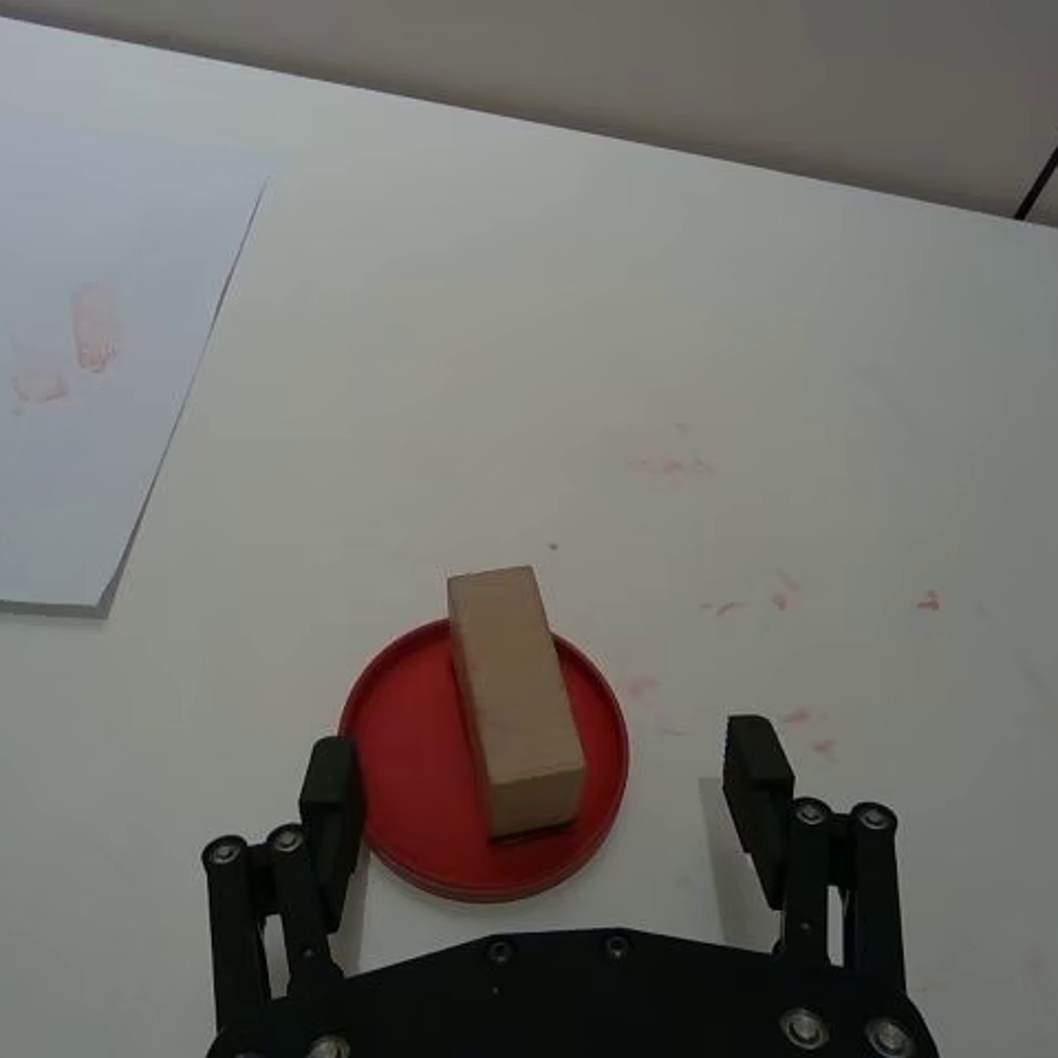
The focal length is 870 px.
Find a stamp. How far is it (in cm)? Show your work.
Pixel: (516, 702)
Edge pixels: (490, 571), (544, 830)
Size in the image = √((544 - 490)² + (830 - 571)²) = 265 px
Actual size ≈ 5.5 cm
Distance from the camera = focal length · actual size / size in the image = 870 · 5.5 / 265 = 18.1 cm
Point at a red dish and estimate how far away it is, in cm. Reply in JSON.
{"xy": [395, 761], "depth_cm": 19.2}
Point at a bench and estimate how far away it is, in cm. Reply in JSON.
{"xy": [876, 397], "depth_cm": 28.7}
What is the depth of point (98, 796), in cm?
18.4
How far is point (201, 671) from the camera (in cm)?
20.4
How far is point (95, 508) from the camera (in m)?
0.228
